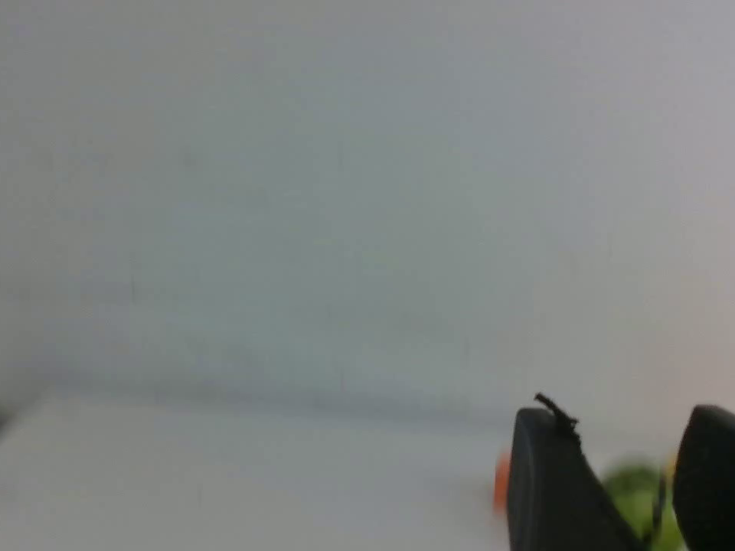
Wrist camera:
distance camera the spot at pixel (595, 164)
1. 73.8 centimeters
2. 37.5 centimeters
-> 1.
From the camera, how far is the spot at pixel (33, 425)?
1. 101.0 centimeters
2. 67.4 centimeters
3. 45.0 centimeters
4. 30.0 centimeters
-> 2.
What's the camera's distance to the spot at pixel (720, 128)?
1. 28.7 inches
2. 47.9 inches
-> 1.
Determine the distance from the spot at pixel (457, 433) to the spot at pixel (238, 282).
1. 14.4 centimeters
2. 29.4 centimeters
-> 2.
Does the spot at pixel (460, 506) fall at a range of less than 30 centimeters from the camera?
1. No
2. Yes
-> 1.
